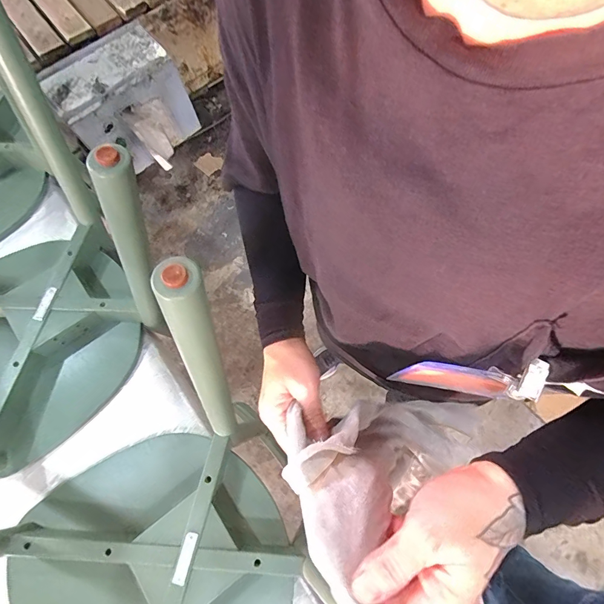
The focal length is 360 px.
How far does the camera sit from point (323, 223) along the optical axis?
10.20 inches

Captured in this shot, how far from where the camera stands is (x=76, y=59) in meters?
1.156

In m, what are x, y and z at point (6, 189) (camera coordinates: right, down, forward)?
(-0.683, -0.260, 0.829)

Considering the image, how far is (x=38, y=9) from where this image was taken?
1.156 metres

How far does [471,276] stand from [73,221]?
86.7cm

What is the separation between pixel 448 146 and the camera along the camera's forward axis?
0.171m

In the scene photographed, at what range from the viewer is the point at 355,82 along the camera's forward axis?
0.186 metres

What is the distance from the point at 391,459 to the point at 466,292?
0.698 feet

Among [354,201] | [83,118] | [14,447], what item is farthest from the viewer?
[83,118]

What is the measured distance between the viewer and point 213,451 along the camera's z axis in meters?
0.575

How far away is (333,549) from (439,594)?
0.069 metres

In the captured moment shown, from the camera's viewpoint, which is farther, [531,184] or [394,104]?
[394,104]

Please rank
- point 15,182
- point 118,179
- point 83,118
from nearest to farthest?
point 118,179 < point 15,182 < point 83,118

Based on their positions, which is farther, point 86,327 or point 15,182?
point 15,182

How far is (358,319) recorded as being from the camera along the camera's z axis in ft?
0.938

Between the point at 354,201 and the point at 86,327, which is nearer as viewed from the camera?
the point at 354,201

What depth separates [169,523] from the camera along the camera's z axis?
21.32 inches

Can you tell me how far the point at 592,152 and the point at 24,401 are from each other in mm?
830

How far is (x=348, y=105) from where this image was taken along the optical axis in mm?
192

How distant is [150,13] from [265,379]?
57.20 inches

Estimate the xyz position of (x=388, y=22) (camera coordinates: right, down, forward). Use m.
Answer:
(0.037, -0.121, 0.155)

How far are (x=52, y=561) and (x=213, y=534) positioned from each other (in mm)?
248

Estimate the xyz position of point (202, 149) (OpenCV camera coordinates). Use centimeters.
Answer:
(-47.0, -72.2, 169.3)
